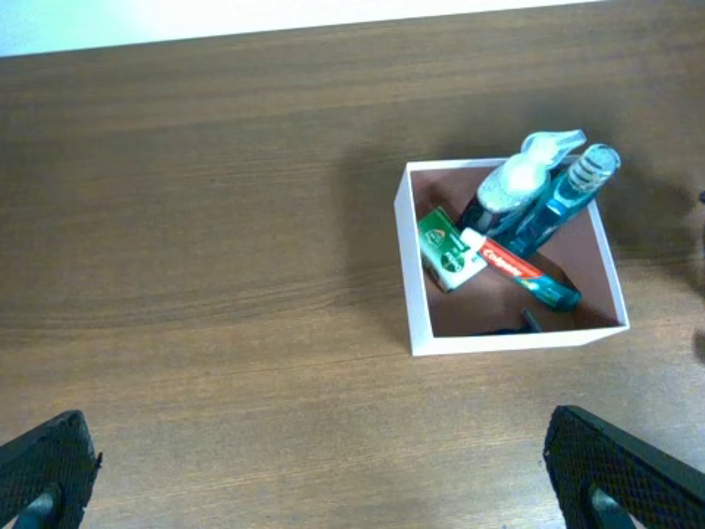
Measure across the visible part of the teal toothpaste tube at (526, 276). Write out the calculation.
Actual span ≈ 14.6 cm
Edge pixels: (463, 239), (575, 306)
Apparent span = √((575 - 463)² + (306 - 239)²) = 131 px
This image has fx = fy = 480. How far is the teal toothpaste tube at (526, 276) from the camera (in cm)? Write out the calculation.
Distance = focal length × actual span / apparent span = 480 × 14.6 / 131 = 53.5 cm
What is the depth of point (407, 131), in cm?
63.1
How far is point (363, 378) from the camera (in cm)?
52.3
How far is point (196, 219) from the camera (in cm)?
58.6
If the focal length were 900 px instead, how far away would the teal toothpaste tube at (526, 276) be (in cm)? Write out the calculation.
Distance = focal length × actual span / apparent span = 900 × 14.6 / 131 = 100.3 cm
